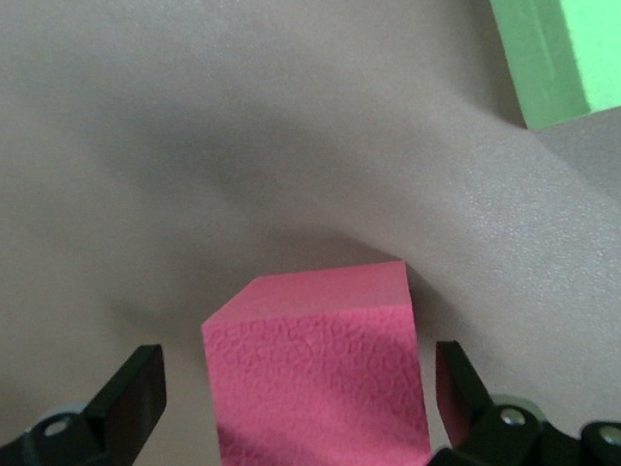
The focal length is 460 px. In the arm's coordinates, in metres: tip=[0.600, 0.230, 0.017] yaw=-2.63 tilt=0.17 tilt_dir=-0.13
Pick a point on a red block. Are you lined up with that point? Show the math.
Red block: pixel (319, 372)
Spot straight below the gripper: (301, 349)
Offset right in the picture: about 0.012 m
Offset up in the picture: about 0.008 m, after correcting for the viewing angle (in raw pixels, the point is below the landing spot)
Picture right, in the arm's axes = (cos(yaw), sin(yaw)) = (cos(-2.63), sin(-2.63)) = (-0.872, -0.490)
Picture up, in the arm's axes = (-sin(yaw), cos(yaw)) = (0.490, -0.872)
Move = offset right * picture right + offset up * picture up = 0.012 * (-0.872, -0.490) + 0.008 * (0.490, -0.872) = (-0.007, -0.013) m
Target = tip + move = (0.600, 0.230) + (-0.007, -0.013) = (0.593, 0.217) m
Distance to move = sqrt((-0.007)^2 + (-0.013)^2) = 0.015 m
Lined up (within 0.02 m)? 0.015 < 0.02, so yes
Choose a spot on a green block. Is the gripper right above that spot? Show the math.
Green block: pixel (610, 6)
Spot straight below the gripper: (301, 349)
Offset right in the picture: about 0.087 m
Offset up in the picture: about 0.102 m
Picture right, in the arm's axes = (cos(yaw), sin(yaw)) = (cos(-2.63), sin(-2.63)) = (-0.872, -0.490)
Picture up, in the arm's axes = (-sin(yaw), cos(yaw)) = (0.490, -0.872)
Move = offset right * picture right + offset up * picture up = 0.087 * (-0.872, -0.490) + 0.102 * (0.490, -0.872) = (-0.026, -0.132) m
Target = tip + move = (0.600, 0.230) + (-0.026, -0.132) = (0.574, 0.098) m
Distance to move = sqrt((-0.026)^2 + (-0.132)^2) = 0.135 m
Lined up (within 0.02 m)? 0.135 >= 0.02, so no
